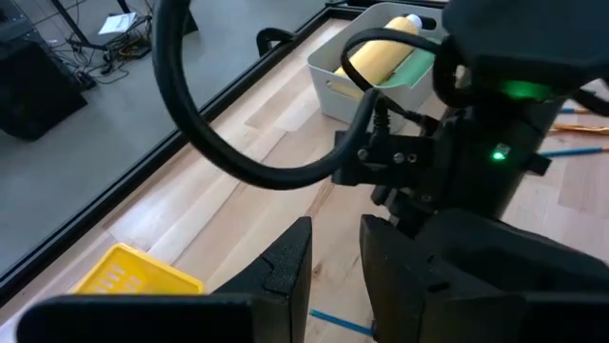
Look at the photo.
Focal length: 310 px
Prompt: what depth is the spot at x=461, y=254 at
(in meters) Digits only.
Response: 0.112

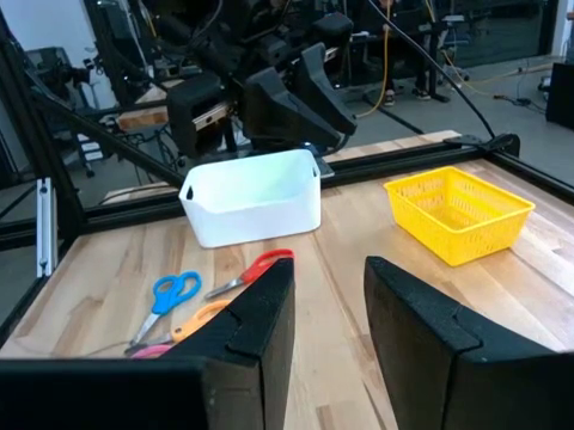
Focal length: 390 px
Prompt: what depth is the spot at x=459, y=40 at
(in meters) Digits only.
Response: 4.570

